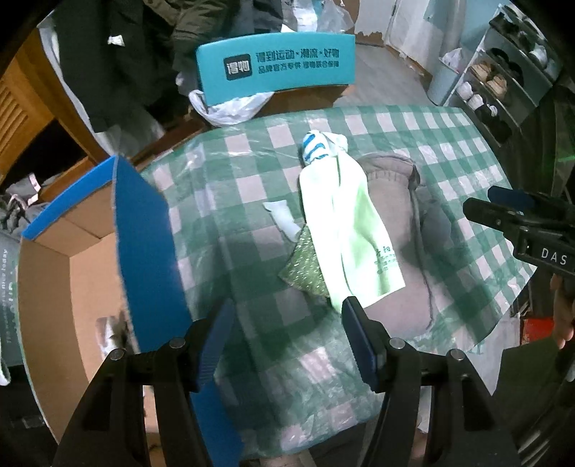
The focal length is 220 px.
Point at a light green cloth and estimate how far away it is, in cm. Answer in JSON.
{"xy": [352, 244], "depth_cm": 21.8}
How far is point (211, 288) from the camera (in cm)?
21.2
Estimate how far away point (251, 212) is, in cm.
24.0
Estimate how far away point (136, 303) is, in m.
0.115
